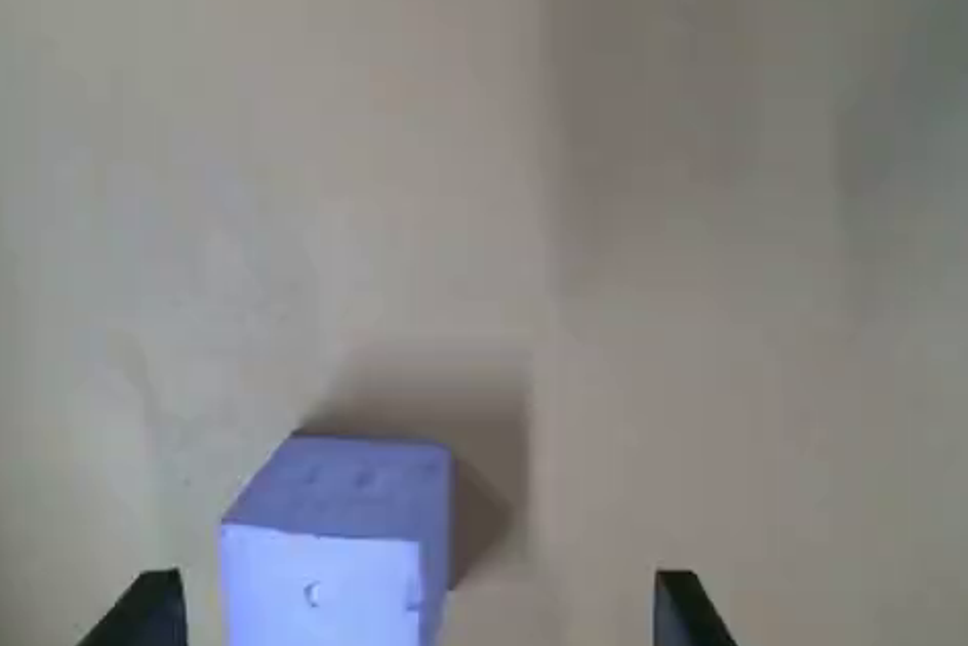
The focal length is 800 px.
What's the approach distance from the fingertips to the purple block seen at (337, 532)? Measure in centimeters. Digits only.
6.4
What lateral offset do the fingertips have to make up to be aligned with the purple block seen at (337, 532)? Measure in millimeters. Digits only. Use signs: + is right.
-29
